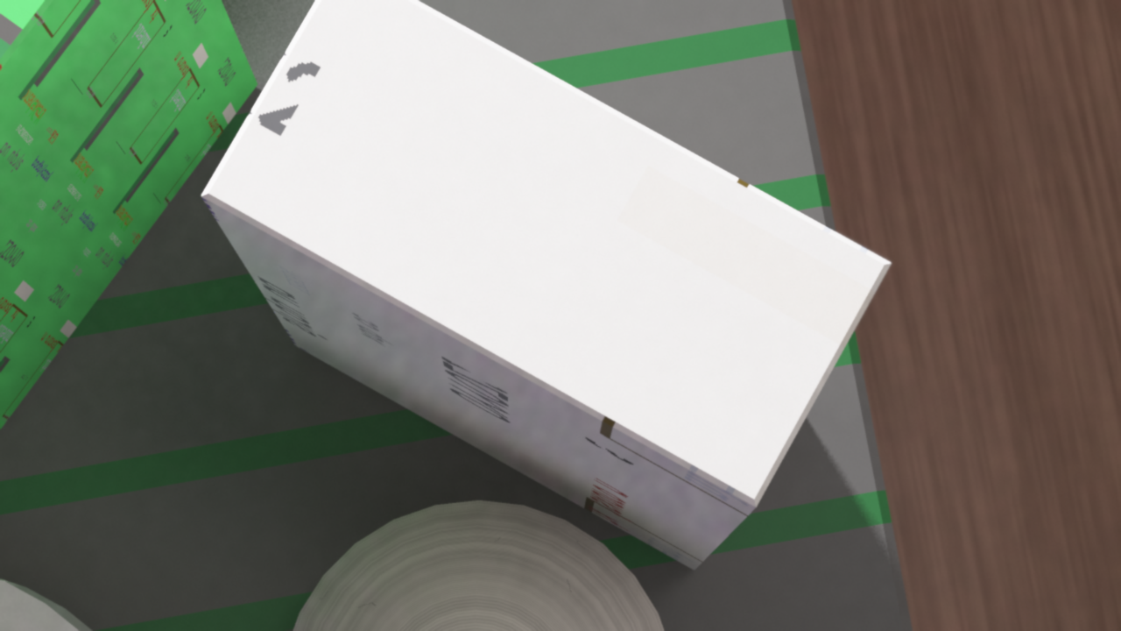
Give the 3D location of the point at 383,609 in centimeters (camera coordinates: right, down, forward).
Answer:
(-3.0, 5.0, 52.9)

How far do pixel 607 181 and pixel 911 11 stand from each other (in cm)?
101.6

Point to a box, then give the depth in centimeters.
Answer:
[536, 270], 42.9 centimeters

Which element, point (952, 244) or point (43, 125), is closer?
point (43, 125)

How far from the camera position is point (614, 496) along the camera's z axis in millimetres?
532

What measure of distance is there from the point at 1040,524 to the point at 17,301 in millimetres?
914

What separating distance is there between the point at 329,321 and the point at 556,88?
9.0 cm

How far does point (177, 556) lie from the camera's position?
0.594m

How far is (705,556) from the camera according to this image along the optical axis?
21.63 inches

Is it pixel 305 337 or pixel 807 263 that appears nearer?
pixel 807 263

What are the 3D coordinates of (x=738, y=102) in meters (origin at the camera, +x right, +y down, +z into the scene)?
(0.035, -0.042, 0.606)

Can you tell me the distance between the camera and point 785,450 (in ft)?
1.398

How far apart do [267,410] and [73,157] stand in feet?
0.323

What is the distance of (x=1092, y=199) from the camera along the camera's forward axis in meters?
1.416

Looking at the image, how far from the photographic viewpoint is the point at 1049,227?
1414 mm

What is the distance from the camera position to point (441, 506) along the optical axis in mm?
552

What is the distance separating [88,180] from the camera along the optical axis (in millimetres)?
532

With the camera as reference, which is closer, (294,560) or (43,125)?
(43,125)
